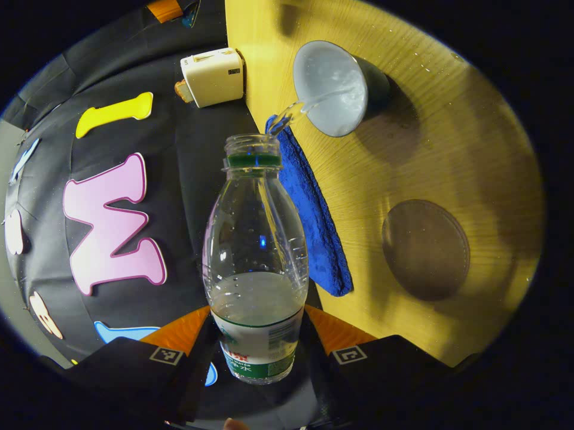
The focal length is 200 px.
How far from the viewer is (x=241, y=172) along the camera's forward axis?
92 millimetres

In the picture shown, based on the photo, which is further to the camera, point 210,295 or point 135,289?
point 135,289

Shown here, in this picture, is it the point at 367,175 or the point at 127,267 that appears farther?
the point at 127,267

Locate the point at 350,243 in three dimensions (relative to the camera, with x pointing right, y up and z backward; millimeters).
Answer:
(83, -41, -240)

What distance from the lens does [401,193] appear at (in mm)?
132

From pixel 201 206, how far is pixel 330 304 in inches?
15.60

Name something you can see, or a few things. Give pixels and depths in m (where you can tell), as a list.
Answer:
- teacup (330, 88)
- water bottle (256, 251)
- blue cloth (312, 203): 0.288 m
- coaster (426, 249)

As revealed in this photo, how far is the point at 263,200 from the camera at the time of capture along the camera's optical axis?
92mm

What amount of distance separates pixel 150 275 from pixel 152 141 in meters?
0.39

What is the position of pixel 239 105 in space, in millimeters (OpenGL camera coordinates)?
(-135, 399, -513)

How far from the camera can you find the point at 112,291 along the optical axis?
0.902ft

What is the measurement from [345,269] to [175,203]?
37.5 cm

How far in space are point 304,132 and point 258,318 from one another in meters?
0.27

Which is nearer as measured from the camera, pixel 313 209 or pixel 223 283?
pixel 223 283

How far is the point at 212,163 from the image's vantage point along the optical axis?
43.7 cm

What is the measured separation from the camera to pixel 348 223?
232 mm

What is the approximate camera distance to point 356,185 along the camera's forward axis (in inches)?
7.51

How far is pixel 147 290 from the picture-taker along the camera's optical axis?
0.31 m
